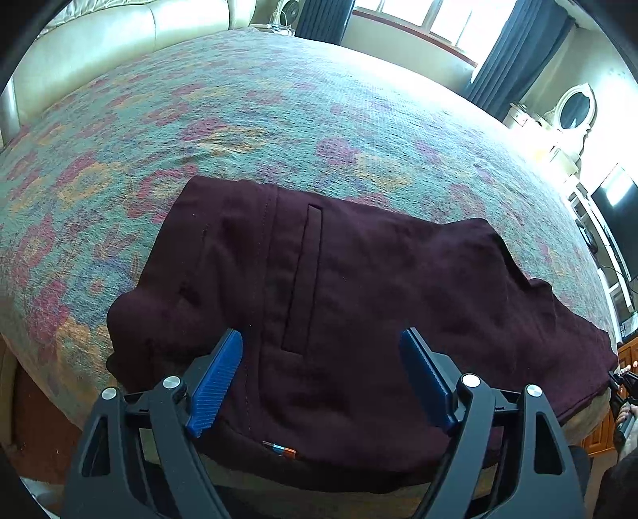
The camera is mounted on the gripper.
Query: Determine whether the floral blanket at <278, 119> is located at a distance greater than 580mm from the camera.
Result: No
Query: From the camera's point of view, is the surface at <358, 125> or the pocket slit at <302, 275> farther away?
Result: The surface at <358, 125>
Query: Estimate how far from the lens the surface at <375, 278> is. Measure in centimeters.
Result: 15.6cm
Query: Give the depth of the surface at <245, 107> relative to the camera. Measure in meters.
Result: 0.288m
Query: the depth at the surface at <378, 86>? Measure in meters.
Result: 0.508m
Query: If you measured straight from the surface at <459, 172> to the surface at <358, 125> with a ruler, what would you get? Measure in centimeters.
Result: 18.1cm
